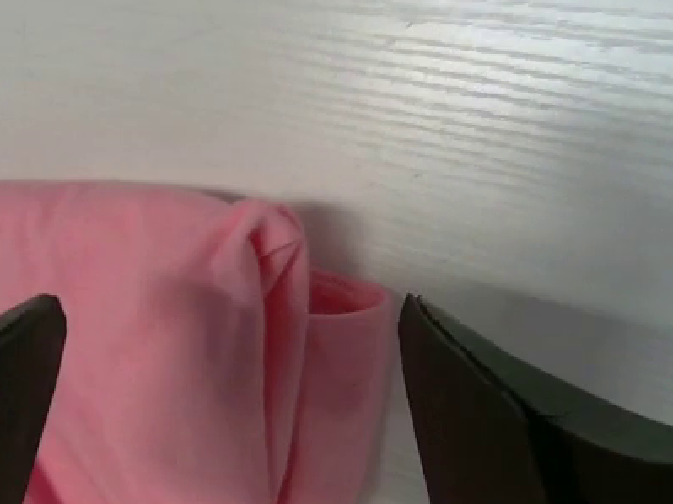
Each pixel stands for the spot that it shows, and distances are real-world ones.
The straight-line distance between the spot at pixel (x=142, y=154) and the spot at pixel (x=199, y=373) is 8 centimetres.
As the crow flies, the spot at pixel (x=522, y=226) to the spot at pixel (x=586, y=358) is 4 centimetres.
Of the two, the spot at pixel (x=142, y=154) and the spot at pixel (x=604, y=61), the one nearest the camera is the spot at pixel (x=604, y=61).
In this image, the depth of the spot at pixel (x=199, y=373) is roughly 19 centimetres.
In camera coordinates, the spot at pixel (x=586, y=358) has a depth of 19 centimetres.
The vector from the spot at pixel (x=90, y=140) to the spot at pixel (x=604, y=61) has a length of 17 centimetres.
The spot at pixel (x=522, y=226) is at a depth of 19 centimetres.
